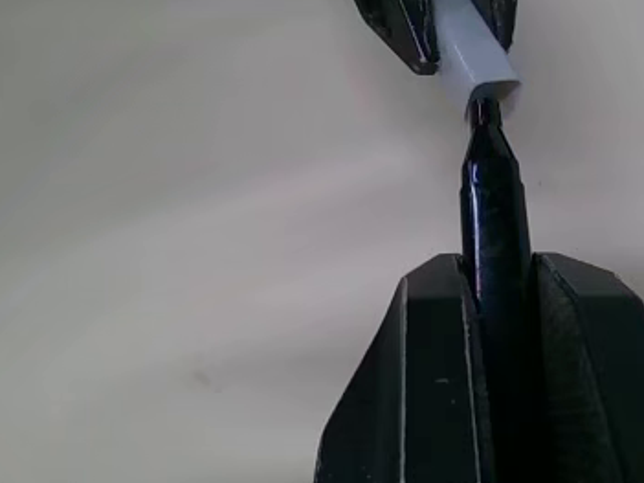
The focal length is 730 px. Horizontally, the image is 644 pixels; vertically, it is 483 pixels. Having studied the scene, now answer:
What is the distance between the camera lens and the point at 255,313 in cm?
19.2

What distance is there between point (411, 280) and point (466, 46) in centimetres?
3.8

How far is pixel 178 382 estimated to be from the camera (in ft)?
0.593

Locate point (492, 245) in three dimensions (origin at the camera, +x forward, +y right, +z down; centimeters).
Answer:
(9.1, 2.2, 0.0)

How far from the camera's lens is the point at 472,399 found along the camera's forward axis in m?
0.064

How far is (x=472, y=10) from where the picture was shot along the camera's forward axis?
0.109 meters

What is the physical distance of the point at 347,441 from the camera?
66 millimetres

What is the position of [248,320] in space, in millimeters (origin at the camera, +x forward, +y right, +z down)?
(191, -19, 21)

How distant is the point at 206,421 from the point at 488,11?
11.5cm

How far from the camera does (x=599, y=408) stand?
6.0cm

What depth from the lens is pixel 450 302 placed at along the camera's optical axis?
0.077 metres

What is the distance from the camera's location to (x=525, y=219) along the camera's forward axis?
0.094 meters

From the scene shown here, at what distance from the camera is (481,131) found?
0.327 ft

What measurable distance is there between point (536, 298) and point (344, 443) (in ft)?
0.109

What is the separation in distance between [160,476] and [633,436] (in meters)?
0.131

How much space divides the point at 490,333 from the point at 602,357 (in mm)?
20

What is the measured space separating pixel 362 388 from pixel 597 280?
29 millimetres

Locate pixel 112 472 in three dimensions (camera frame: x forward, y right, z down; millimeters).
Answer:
(167, -47, 52)
